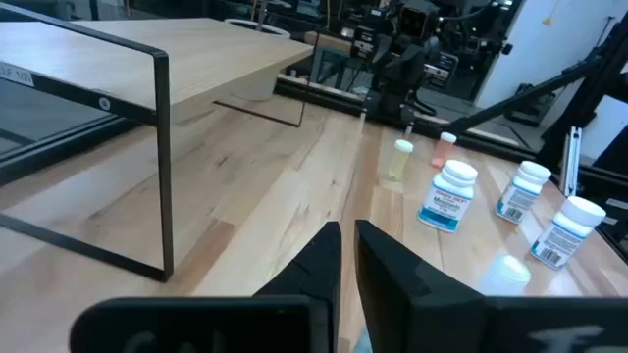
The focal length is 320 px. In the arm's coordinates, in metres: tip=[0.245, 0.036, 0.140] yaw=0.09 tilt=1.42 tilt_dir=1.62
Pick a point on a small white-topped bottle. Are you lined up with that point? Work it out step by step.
Small white-topped bottle: pixel (449, 195)
Where the gripper would land if lowered straight down: below the image
Error right in the image ≈ 0.177 m
Error up in the image ≈ 0.242 m
Image right, in the arm's axes = (cos(yaw), sin(yaw)) = (cos(0.09), sin(0.09)) = (0.996, 0.090)
Image up, in the arm's axes = (-sin(yaw), cos(yaw)) = (-0.090, 0.996)
Move = error right * image right + error up * image up = 0.177 * (0.996, 0.090) + 0.242 * (-0.090, 0.996) = (0.155, 0.257) m
Goal = tip + move = (0.245, 0.036) + (0.155, 0.257) = (0.400, 0.293) m
Length of the move = sqrt(0.155^2 + 0.257^2) = 0.300 m
Lined up (within 0.02 m)? 0.300 >= 0.02, so no
